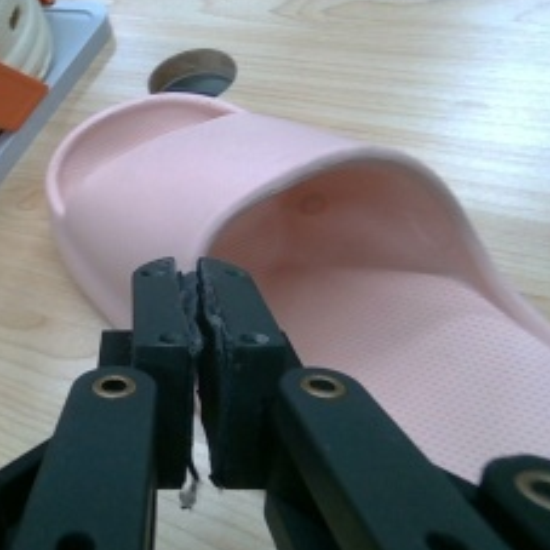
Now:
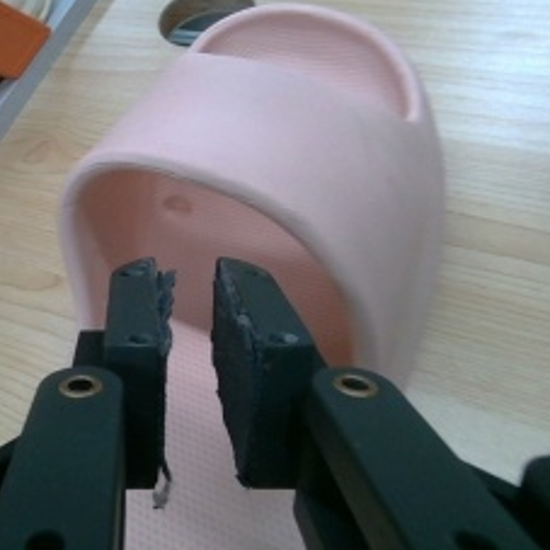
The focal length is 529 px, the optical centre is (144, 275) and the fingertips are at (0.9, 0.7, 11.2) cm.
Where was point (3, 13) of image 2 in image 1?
[4, 73]
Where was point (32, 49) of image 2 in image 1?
[30, 105]
